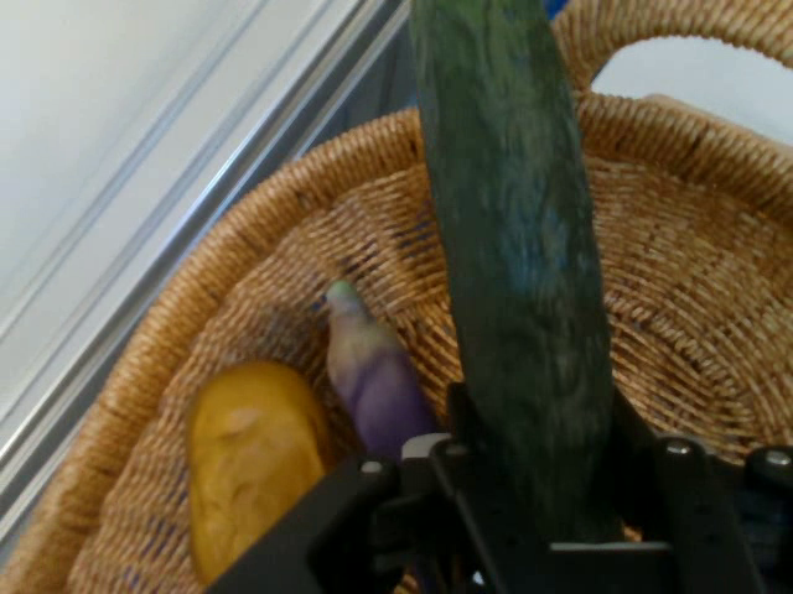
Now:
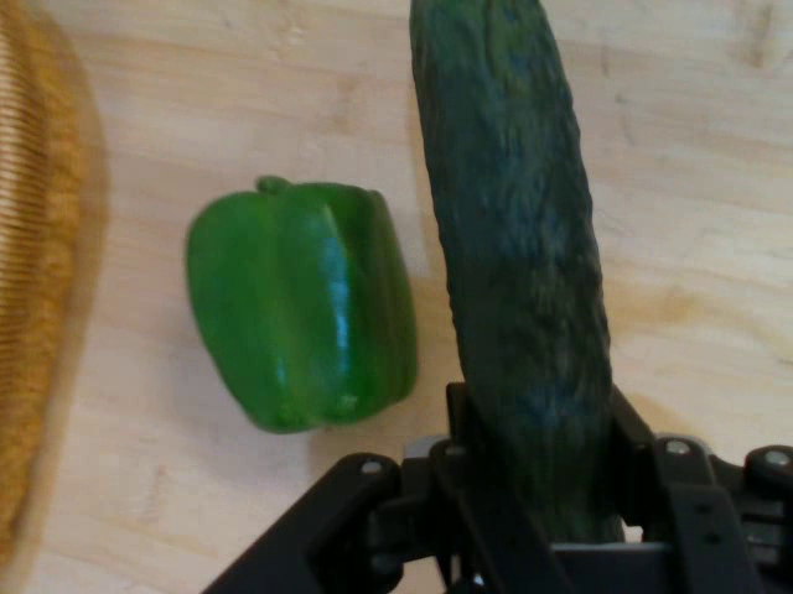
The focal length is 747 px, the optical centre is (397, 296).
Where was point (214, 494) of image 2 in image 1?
out of view
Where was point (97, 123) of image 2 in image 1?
out of view
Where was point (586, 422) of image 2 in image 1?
moved
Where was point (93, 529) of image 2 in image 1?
out of view
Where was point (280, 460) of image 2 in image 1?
out of view
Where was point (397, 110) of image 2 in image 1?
out of view
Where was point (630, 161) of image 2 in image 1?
out of view
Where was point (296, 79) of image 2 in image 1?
out of view
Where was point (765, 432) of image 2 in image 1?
out of view
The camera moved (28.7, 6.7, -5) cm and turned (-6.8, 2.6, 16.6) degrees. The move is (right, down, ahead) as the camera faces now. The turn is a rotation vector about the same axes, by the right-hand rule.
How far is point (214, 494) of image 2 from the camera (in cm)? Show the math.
In image 1: out of view, so can't triangulate
Estimated depth: about 29.1 cm
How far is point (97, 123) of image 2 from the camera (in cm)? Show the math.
In image 1: out of view, so can't triangulate
Estimated depth: about 31.6 cm
